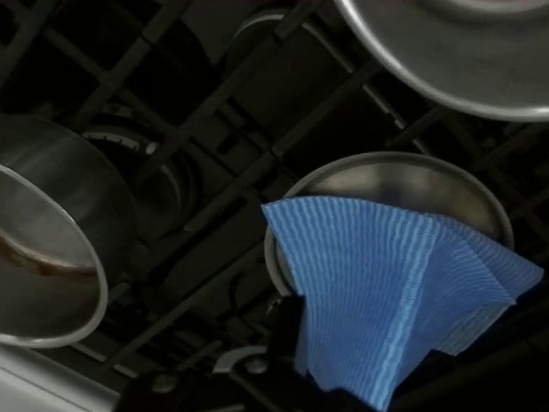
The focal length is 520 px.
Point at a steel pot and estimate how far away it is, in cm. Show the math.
Position in the image: (13, 210)
Edges: (13, 117), (13, 344)
Size in the image = 344 - 117 = 227 px
Real size ≈ 15.5 cm
Depth = focal length × real size / size in the image = 520 × 15.5 / 227 = 35.5 cm
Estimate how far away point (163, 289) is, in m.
0.472
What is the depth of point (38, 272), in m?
0.408
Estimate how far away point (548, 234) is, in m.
0.400
